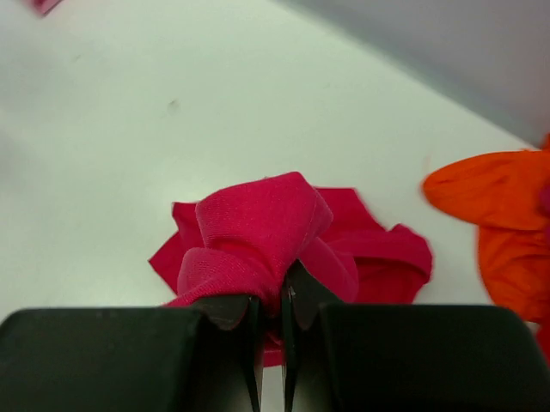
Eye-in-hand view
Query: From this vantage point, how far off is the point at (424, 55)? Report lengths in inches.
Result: 20.9 in or so.
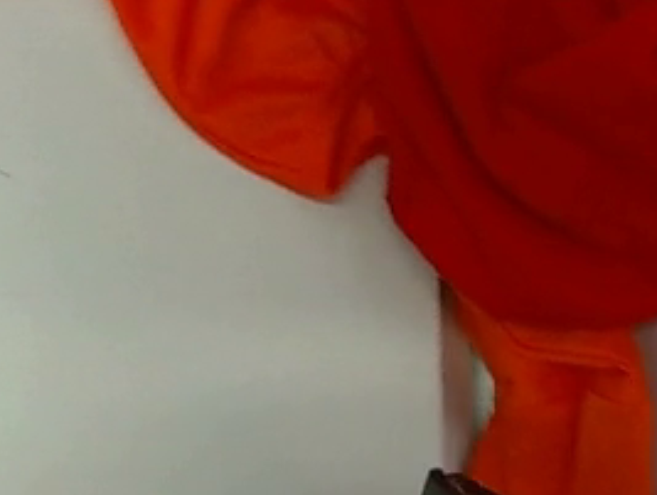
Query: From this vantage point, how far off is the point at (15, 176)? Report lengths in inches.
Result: 14.4 in or so.
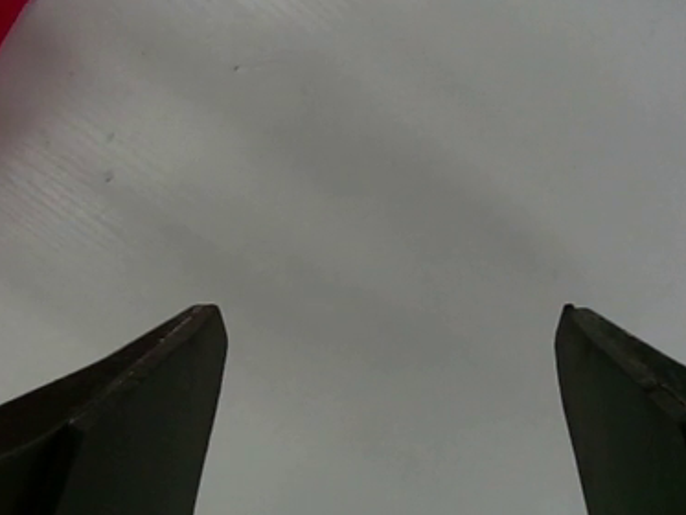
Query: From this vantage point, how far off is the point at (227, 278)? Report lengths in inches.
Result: 12.4 in or so.
